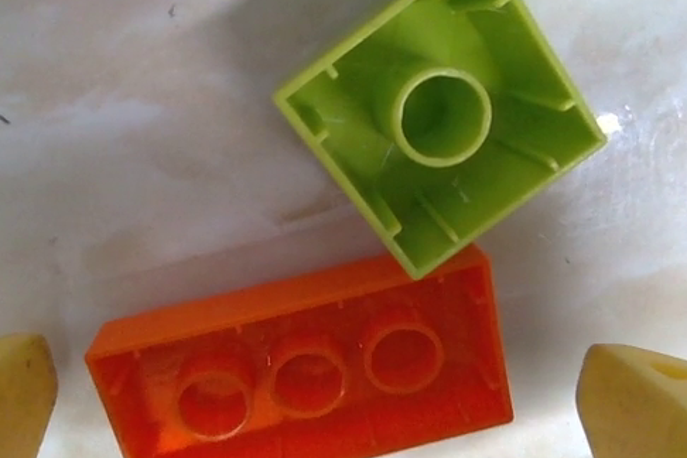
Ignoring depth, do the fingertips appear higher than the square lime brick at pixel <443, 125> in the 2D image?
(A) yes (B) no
B

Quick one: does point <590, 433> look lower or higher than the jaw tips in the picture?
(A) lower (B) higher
A

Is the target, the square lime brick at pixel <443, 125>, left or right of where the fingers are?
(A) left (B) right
B

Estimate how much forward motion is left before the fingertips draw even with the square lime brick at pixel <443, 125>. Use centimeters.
0.8 centimetres

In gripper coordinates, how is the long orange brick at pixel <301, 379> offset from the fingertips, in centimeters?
Left: 0.3 centimetres / down: 0.2 centimetres / back: 0.1 centimetres

